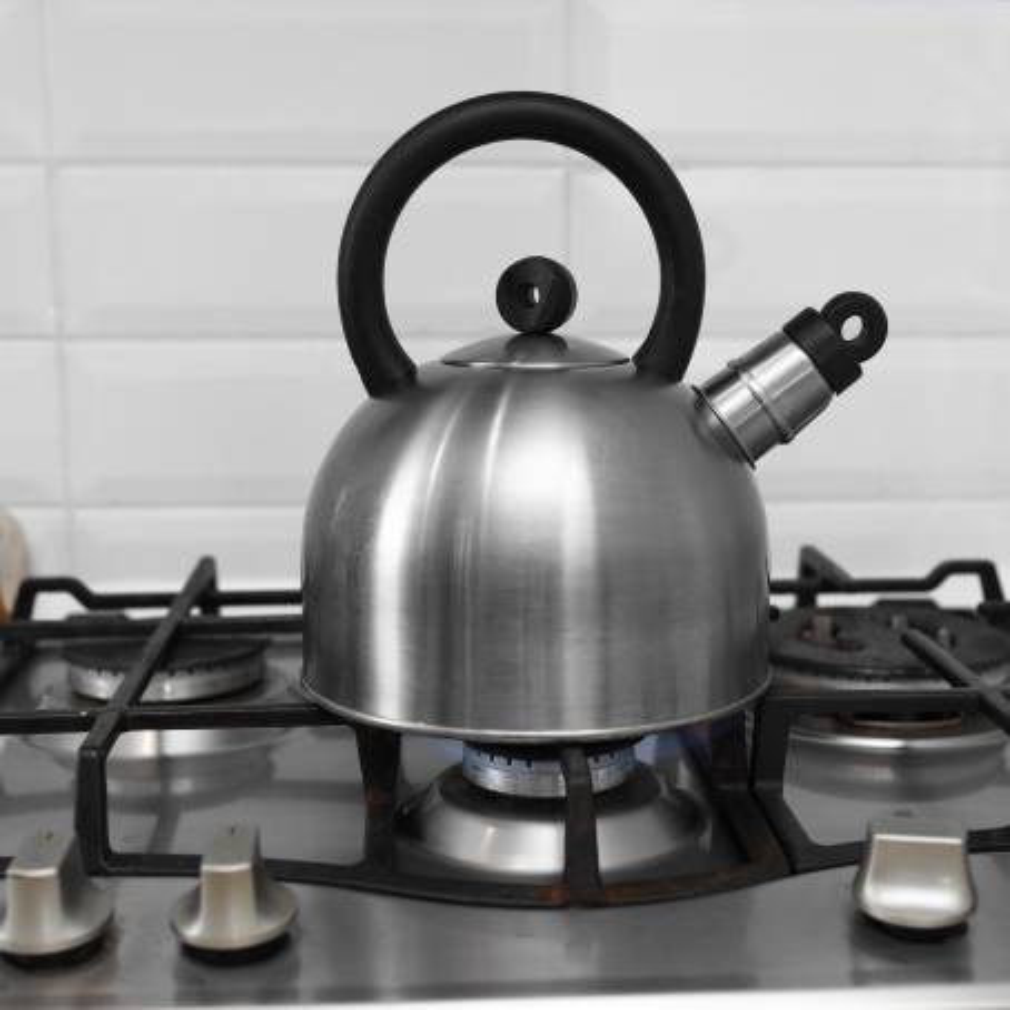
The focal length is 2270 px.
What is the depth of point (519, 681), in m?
0.915
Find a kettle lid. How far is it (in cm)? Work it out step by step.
Position in the image: (535, 352)
Edge pixels: (446, 354), (628, 359)
Size in the image = √((628 − 446)² + (359 − 354)²) = 182 px
Real size ≈ 7.9 cm
Depth = focal length × real size / size in the image = 2270 × 7.9 / 182 = 98.5 cm
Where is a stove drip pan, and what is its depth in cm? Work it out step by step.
Position in the image: (541, 826)
Edge pixels: (401, 828), (708, 826)
Size in the image = √((708 − 401)² + (828 − 826)²) = 307 px
Real size ≈ 12.8 cm
Depth = focal length × real size / size in the image = 2270 × 12.8 / 307 = 94.6 cm
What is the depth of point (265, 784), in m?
1.027
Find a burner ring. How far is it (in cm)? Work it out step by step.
Position in the image: (541, 770)
Edge pixels: (463, 770), (635, 768)
Size in the image = √((635 − 463)² + (770 − 768)²) = 172 px
Real size ≈ 7.3 cm
Depth = focal length × real size / size in the image = 2270 × 7.3 / 172 = 96.3 cm
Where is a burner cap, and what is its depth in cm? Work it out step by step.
Position in the image: (174, 668)
Edge pixels: (70, 670), (263, 666)
Size in the image = √((263 − 70)² + (670 − 666)²) = 193 px
Real size ≈ 9.5 cm
Depth = focal length × real size / size in the image = 2270 × 9.5 / 193 = 111.7 cm
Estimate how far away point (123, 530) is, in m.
1.329
